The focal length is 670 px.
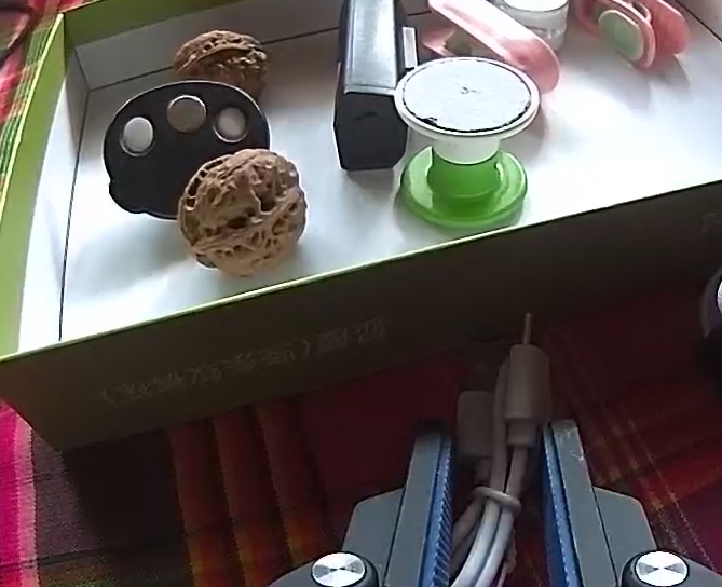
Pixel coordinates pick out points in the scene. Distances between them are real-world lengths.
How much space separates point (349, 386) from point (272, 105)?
10.5 cm

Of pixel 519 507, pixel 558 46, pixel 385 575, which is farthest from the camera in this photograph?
pixel 558 46

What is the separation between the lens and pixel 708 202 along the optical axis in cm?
12.4

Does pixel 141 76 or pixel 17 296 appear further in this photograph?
pixel 141 76

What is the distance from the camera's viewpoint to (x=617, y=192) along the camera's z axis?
17.0 centimetres

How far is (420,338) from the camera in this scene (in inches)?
5.31

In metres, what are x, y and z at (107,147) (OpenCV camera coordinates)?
(-0.070, -0.038, 0.169)

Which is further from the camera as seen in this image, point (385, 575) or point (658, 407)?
point (658, 407)

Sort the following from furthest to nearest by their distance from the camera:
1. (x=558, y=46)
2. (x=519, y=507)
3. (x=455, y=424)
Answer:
(x=558, y=46)
(x=455, y=424)
(x=519, y=507)

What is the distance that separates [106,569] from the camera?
123 millimetres

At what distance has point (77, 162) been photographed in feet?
0.66

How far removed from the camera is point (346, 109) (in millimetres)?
166

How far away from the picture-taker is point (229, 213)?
145 millimetres

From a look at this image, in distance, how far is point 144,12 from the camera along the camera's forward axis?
0.675 ft

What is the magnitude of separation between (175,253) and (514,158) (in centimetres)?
9.4

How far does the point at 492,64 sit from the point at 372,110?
0.107 feet

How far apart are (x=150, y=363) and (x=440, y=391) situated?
0.198 feet

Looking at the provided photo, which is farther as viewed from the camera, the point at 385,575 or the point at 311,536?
the point at 311,536

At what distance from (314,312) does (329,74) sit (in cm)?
12.1

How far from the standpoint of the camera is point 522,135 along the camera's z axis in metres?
0.19

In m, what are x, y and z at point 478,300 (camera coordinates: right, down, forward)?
(0.023, 0.001, 0.129)

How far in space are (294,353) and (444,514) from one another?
0.150ft

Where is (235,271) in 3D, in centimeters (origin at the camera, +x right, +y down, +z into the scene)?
(-2.9, -0.5, 15.4)
